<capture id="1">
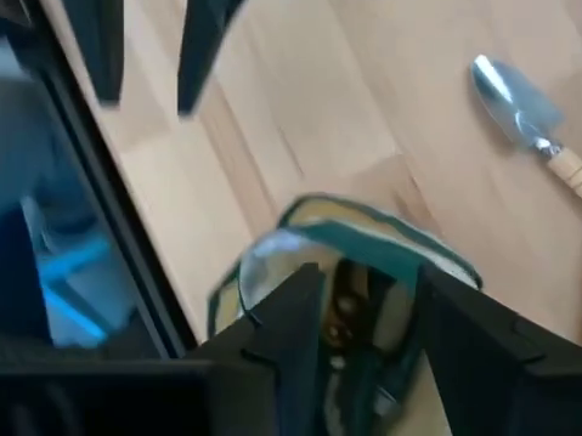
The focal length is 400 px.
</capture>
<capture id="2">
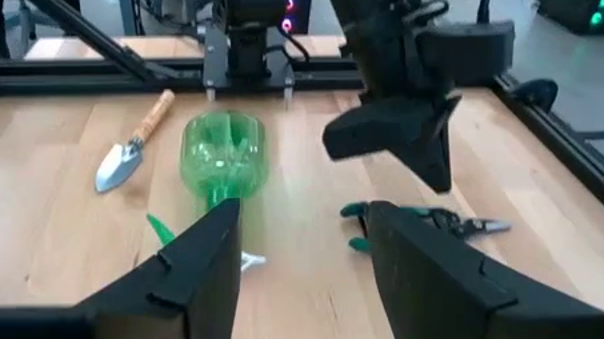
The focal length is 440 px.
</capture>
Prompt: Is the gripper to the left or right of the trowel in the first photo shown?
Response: Left.

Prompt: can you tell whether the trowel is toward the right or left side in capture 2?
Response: Left.

